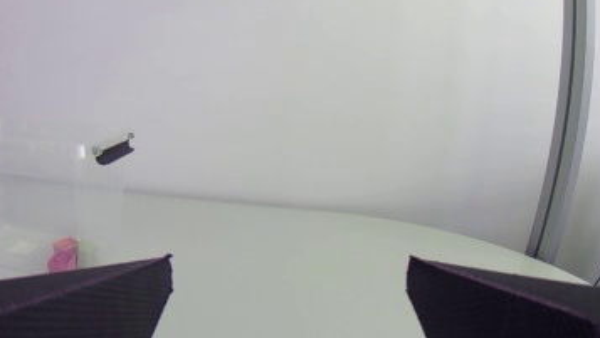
Does the spot at [521, 325] appear closer to the camera than the spot at [331, 281] in this picture? yes
Tell me how far it is between the spot at [500, 167] and the spot at [331, 281]. Give it in millimeters. A rough figure will do. Just the number. 581
What depth does the camera see the spot at [575, 263] at in millimeters? A rough figure will do. Just the number. 945
Seen from the camera, which is farther off, the spot at [61, 263] or the spot at [106, 63]? spot at [106, 63]
